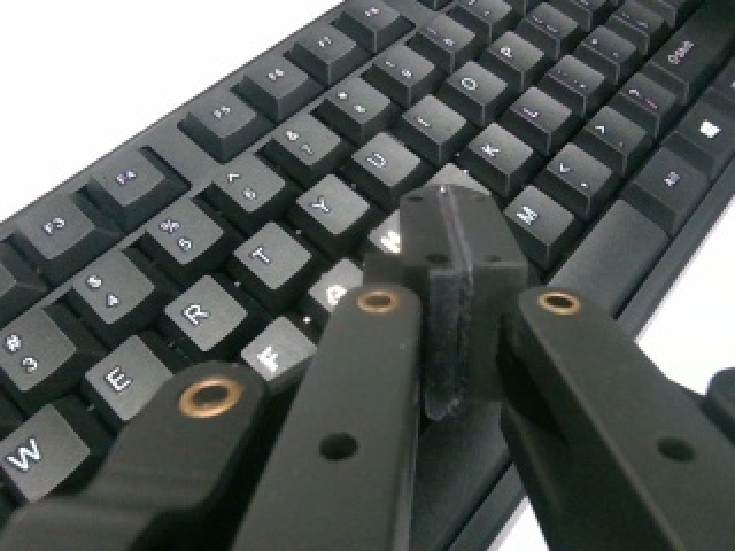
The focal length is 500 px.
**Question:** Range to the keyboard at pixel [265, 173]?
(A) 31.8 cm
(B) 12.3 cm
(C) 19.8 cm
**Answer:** B

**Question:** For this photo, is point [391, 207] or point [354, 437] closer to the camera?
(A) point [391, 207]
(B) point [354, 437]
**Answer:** B

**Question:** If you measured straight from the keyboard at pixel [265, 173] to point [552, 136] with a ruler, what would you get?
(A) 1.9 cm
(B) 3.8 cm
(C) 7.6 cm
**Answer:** C

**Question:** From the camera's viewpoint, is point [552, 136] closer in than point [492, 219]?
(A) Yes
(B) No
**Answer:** B

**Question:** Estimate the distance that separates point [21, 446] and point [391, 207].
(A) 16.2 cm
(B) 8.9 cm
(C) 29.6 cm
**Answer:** B

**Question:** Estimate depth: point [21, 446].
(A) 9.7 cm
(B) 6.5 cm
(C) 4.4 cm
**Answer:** A

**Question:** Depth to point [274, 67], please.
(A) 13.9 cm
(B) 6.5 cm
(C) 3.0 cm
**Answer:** A

